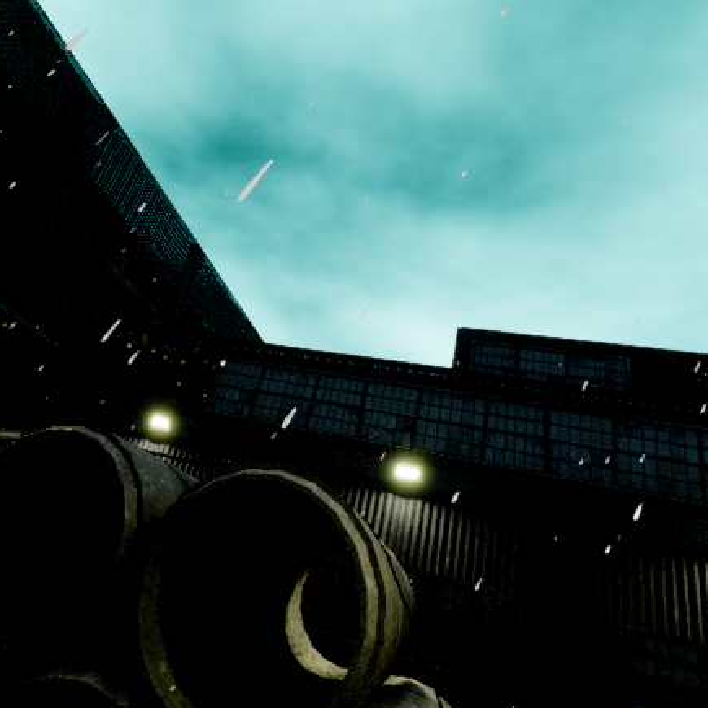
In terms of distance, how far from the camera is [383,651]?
4050mm

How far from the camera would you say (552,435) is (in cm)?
1156

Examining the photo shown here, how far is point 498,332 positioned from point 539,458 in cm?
518

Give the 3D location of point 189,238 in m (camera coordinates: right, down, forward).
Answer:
(-7.61, -5.37, 22.92)

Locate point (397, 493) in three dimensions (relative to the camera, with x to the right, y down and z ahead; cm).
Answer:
(84, 286, 1131)

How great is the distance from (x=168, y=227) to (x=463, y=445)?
621 inches

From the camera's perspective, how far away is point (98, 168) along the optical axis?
16.6 m

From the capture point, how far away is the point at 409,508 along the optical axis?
440 inches

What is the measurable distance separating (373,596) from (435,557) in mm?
7215

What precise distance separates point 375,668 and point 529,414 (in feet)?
28.7

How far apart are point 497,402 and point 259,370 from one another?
18.5 ft

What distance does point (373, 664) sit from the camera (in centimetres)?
387

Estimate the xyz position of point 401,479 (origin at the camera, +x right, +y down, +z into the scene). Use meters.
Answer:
(0.92, 2.58, 11.43)

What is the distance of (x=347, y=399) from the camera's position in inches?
491

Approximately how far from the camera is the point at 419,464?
11511mm

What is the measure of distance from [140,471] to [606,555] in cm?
897

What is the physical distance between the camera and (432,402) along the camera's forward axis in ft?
39.9

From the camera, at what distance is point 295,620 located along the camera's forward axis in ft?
28.0
